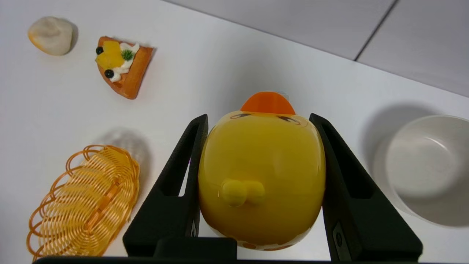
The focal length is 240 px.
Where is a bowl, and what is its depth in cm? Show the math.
Pixel: (420, 166)
Opposite edges: (420, 118), (420, 217)
Apparent size = 217 - 118 = 99 px
Actual size ≈ 11.4 cm
Distance from the camera = focal length * actual size / apparent size = 240 * 11.4 / 99 = 27.6 cm
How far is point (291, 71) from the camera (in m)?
0.361
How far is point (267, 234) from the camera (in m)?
0.087
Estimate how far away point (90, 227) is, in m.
0.311
